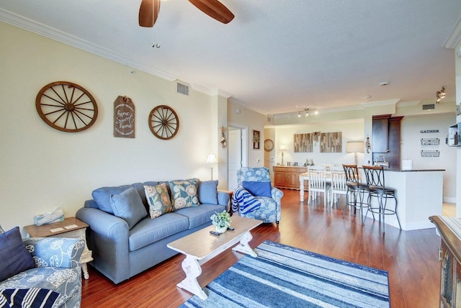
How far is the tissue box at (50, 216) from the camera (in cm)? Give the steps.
Endpoints: (33, 220), (63, 213)
Physical span ≈ 33.6 cm
Span in the image = √((63 - 33)² + (220 - 213)²) = 31 px
Focal length ≈ 200 px
Depth = focal length · physical span / span in the image = 200 · 33.6 / 31 = 216.8 cm
